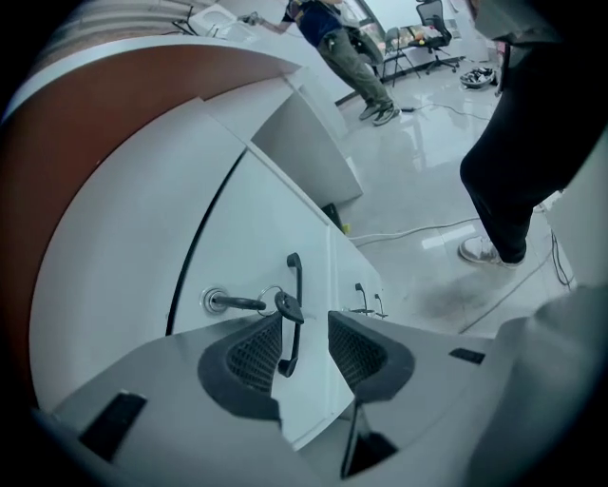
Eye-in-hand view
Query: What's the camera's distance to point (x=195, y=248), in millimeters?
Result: 78
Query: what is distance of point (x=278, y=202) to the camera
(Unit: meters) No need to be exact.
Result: 0.16
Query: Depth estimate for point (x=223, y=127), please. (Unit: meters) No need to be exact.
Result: 0.11
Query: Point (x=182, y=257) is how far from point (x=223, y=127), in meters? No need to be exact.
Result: 0.13
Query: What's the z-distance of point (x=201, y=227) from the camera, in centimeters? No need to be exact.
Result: 9
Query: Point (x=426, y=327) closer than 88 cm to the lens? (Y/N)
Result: Y
